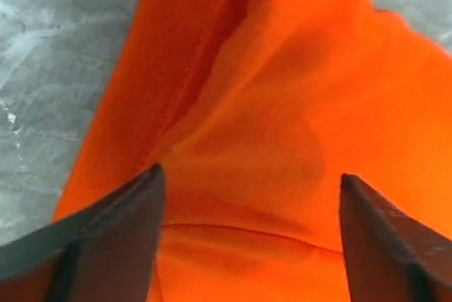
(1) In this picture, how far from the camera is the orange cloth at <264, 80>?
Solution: Approximately 6.1 inches.
